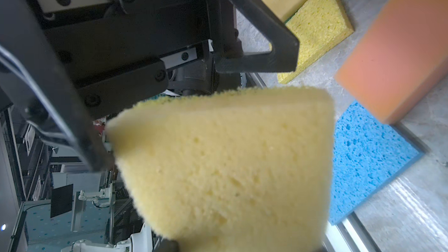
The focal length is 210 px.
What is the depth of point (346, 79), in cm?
22.7
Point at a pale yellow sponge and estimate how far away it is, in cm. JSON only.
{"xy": [224, 160], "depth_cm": 6.4}
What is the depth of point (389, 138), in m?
0.202
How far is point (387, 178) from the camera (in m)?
0.201
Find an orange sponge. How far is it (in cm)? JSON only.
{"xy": [428, 27], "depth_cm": 17.2}
